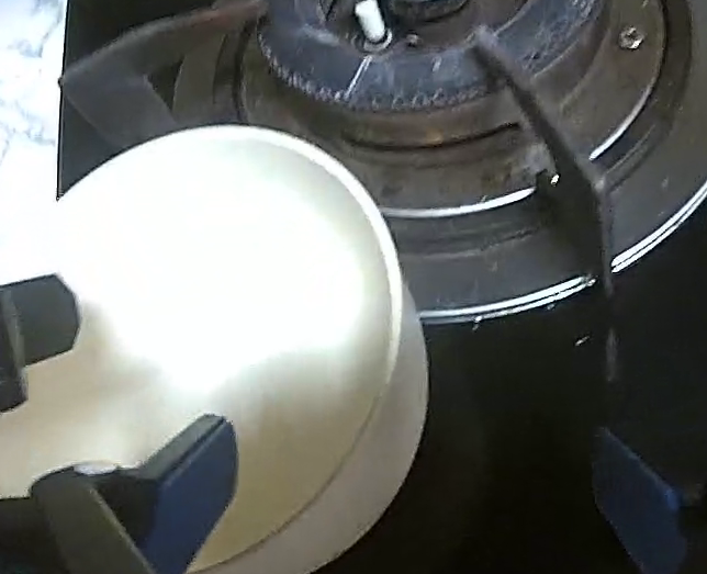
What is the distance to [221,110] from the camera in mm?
264

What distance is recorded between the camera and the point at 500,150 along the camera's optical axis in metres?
0.231

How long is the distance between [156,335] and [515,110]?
0.114m

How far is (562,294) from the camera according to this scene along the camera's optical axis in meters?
0.214

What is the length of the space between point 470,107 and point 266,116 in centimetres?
7.6

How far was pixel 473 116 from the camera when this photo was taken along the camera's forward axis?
21.8 cm

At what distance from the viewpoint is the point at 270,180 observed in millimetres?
178

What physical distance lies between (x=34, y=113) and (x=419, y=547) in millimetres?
248

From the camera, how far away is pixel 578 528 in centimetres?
18.9

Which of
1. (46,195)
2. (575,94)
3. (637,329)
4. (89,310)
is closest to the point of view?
(89,310)

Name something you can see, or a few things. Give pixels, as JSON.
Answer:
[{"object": "bowl", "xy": [236, 307]}]

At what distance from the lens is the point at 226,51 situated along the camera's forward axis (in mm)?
263

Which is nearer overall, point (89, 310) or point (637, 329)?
point (89, 310)

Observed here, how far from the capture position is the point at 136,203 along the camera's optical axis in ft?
0.614

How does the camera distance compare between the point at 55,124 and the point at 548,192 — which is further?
the point at 55,124

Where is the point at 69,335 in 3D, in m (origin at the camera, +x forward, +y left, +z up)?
(0.174, 0.063, -0.011)

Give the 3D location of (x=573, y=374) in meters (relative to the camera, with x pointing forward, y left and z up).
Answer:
(0.207, -0.057, -0.023)

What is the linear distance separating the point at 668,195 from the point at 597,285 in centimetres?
3.3
